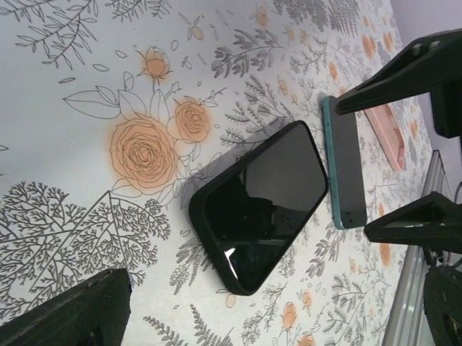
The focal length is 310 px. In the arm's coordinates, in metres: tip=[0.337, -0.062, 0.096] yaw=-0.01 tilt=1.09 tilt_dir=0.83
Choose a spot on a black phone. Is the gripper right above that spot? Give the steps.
Black phone: at (254, 205)
Going straight down, the gripper lands at: (129, 277)
Offset right in the image ≈ 0.079 m
Offset up in the image ≈ 0.046 m
Image right, in the arm's axes = (cos(yaw), sin(yaw)) = (cos(-0.01), sin(-0.01)) = (1.000, -0.010)
Image up, in the arm's axes = (-sin(yaw), cos(yaw)) = (0.010, 1.000)
Move = offset right × image right + offset up × image up = 0.079 × (1.000, -0.010) + 0.046 × (0.010, 1.000) = (0.079, 0.045) m
Target = tip + move = (0.337, -0.062) + (0.079, 0.045) = (0.416, -0.017) m
Length of the move = √(0.079² + 0.045²) = 0.091 m
Lined up (within 0.02 m)? 0.091 ≥ 0.02, so no
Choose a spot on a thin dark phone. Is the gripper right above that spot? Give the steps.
Thin dark phone: at (339, 125)
Going straight down, the gripper lands at: (129, 277)
Offset right in the image ≈ 0.219 m
Offset up in the image ≈ 0.155 m
Image right, in the arm's axes = (cos(yaw), sin(yaw)) = (cos(-0.01), sin(-0.01)) = (1.000, -0.010)
Image up, in the arm's axes = (-sin(yaw), cos(yaw)) = (0.010, 1.000)
Move = offset right × image right + offset up × image up = 0.219 × (1.000, -0.010) + 0.155 × (0.010, 1.000) = (0.221, 0.153) m
Target = tip + move = (0.337, -0.062) + (0.221, 0.153) = (0.558, 0.091) m
Length of the move = √(0.221² + 0.153²) = 0.269 m
Lined up (within 0.02 m)? 0.269 ≥ 0.02, so no
